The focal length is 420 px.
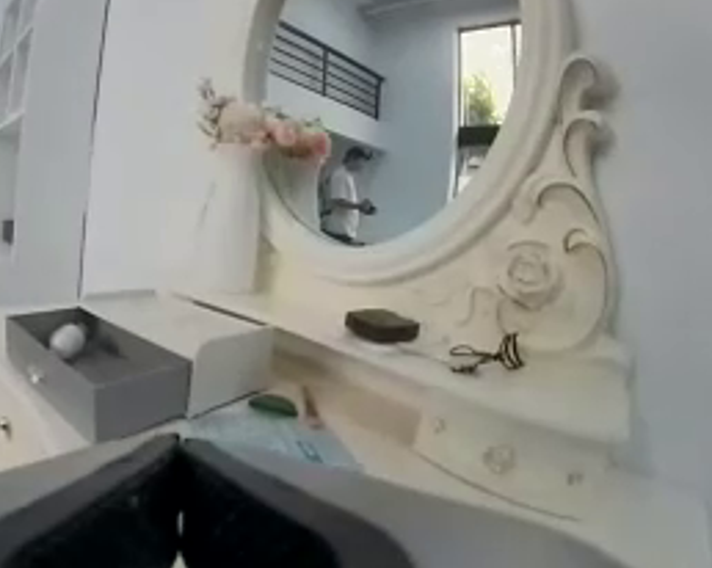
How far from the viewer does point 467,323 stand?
51.5cm

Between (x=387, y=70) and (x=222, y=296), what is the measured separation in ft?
1.388

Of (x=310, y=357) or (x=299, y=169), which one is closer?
(x=310, y=357)

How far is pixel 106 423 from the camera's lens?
0.307m

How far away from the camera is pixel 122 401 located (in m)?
0.319

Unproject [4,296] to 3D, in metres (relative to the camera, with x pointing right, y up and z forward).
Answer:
(-1.060, -0.064, 0.975)

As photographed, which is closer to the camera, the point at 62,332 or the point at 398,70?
the point at 62,332

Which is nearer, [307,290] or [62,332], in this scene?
[62,332]

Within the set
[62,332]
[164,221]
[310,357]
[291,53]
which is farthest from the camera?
[164,221]

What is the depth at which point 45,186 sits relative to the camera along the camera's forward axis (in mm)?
1033

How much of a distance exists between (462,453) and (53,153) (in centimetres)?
134.2

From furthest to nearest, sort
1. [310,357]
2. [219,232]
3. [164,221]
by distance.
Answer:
[164,221]
[219,232]
[310,357]

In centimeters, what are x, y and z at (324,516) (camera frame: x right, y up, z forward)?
(-0.4, -4.5, 7.8)

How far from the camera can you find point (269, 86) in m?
0.716

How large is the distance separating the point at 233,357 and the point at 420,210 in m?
0.309

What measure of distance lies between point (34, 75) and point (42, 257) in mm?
608

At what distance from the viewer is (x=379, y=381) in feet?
1.709

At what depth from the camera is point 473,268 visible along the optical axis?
512 millimetres

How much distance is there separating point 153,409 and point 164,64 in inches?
35.31

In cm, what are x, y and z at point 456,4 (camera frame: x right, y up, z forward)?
(16.1, 36.7, 52.3)

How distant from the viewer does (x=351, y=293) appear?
23.68 inches

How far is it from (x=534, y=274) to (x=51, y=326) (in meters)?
0.580

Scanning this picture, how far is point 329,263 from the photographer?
0.614 meters
